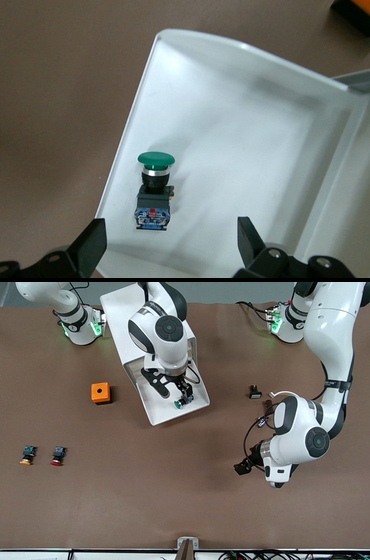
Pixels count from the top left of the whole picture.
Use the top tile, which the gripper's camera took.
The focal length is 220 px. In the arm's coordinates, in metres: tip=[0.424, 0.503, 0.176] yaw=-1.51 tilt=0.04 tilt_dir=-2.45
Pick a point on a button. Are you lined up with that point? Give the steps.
Button: at (154, 188)
Going straight down, the gripper lands at: (174, 179)
Gap right in the image ≈ -0.020 m
Gap up in the image ≈ 0.000 m
Image right, in the arm's axes = (cos(yaw), sin(yaw)) = (cos(-1.51), sin(-1.51)) = (0.061, -0.998)
Image up, in the arm's axes = (-sin(yaw), cos(yaw)) = (0.998, 0.061)
Move = gap right · image right + gap up · image up = -0.020 · (0.061, -0.998) + 0.000 · (0.998, 0.061) = (-0.001, 0.020) m
Goal = tip + move = (0.424, 0.503) + (-0.001, 0.020) = (0.423, 0.523) m
Length of the move = √((-0.001)² + 0.020²) = 0.02002 m
Lined up (within 0.02 m)? 0.02002 ≥ 0.02, so no
